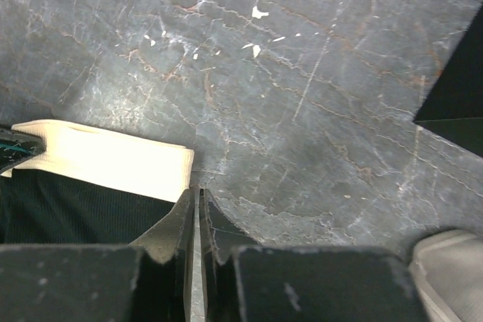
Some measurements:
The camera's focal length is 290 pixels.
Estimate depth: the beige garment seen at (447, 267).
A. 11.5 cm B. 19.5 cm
B.
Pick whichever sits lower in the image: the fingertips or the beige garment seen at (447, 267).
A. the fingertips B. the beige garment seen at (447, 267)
B.
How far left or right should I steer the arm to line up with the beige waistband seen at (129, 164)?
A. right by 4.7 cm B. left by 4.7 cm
B.
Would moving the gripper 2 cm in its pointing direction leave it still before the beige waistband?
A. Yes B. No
A.
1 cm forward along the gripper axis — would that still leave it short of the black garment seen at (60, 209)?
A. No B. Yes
B.
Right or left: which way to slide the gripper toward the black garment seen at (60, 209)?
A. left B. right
A.
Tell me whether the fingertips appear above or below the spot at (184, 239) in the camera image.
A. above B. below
A.
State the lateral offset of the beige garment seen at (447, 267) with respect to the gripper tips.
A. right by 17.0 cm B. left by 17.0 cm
A.
